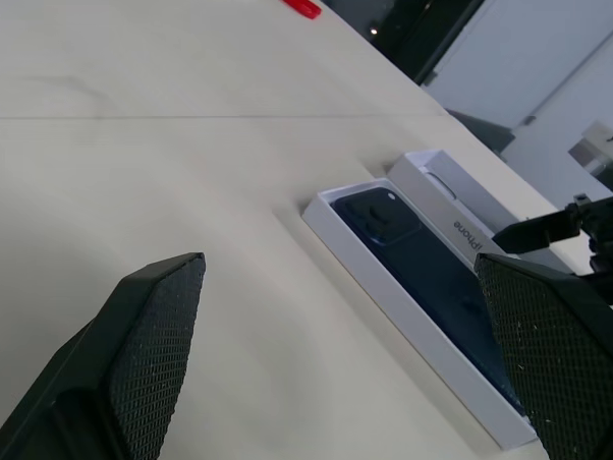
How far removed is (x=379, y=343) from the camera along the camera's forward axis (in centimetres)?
22.9

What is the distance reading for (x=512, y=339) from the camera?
0.08 m

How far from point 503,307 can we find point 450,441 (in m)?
0.15

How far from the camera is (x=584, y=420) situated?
63mm

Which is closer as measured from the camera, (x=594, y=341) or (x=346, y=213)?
(x=594, y=341)

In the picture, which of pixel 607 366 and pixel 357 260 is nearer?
pixel 607 366

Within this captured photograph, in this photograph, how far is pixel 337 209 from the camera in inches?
10.35

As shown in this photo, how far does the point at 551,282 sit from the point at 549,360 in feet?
0.05

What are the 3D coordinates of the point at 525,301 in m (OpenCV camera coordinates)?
(0.044, 0.014, 0.079)

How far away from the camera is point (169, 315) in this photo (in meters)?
0.08

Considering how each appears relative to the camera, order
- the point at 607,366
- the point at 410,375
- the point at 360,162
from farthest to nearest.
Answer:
the point at 360,162, the point at 410,375, the point at 607,366

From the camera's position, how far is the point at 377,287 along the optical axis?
243 mm

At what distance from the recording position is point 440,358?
0.23 metres

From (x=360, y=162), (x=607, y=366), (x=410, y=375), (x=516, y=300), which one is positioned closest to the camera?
(x=607, y=366)

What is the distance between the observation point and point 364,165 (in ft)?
1.29

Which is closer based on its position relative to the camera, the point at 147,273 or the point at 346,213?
the point at 147,273

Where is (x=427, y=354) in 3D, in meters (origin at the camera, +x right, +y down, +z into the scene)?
(0.071, 0.074, 0.235)

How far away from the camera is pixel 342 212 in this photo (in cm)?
26.1

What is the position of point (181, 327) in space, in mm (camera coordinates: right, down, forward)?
(-27, 21, 86)

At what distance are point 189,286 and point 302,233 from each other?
0.17m

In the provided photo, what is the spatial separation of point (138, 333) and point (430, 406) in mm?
194

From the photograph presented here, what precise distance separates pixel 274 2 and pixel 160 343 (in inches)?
28.51

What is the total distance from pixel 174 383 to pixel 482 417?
20.2 cm
